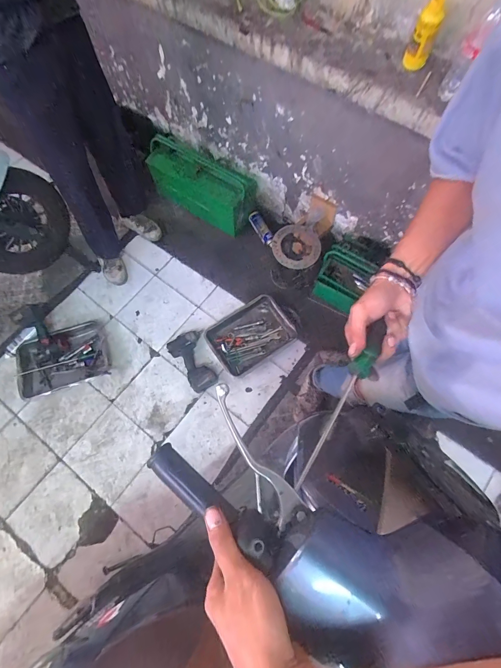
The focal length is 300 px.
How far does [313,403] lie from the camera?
1.33m

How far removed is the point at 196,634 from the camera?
0.59m

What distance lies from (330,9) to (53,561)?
2.21 metres

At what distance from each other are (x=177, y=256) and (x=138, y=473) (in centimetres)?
106.8

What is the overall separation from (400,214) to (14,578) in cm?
211.7

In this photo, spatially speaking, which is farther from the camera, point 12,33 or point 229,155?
point 229,155

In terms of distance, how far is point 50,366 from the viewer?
1378 mm

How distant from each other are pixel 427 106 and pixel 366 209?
462mm

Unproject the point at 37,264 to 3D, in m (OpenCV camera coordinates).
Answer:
(-1.090, -0.356, 1.526)

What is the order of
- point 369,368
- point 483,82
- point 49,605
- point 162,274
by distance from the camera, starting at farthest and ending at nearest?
point 162,274, point 49,605, point 369,368, point 483,82

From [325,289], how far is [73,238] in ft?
4.42

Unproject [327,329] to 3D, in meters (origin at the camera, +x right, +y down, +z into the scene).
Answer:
(0.385, -0.021, 1.484)

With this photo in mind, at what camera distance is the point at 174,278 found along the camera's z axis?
1583mm

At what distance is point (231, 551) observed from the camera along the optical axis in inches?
11.03

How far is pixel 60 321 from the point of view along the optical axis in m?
1.46

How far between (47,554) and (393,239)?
1.96 m

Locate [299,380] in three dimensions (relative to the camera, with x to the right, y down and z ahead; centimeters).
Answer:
(23.1, 21.7, 139.5)

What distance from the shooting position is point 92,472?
50.17 inches

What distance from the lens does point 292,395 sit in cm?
136.9

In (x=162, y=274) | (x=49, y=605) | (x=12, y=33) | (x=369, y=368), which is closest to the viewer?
(x=369, y=368)

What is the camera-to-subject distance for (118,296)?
152.6cm

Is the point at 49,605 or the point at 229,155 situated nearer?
the point at 49,605

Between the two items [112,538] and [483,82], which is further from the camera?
[112,538]
